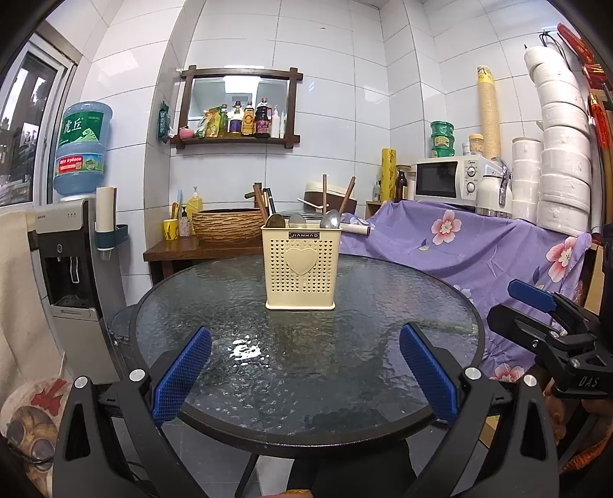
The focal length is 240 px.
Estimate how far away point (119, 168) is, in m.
0.753
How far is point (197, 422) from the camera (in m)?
0.179
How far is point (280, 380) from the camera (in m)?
0.260
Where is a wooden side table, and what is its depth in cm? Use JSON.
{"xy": [199, 249], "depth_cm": 92.2}
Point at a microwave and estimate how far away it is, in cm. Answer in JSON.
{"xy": [448, 178], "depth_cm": 96.9}
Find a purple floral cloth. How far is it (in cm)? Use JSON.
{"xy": [460, 249], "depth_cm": 78.1}
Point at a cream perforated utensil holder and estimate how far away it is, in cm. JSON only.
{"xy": [301, 268], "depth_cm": 42.3}
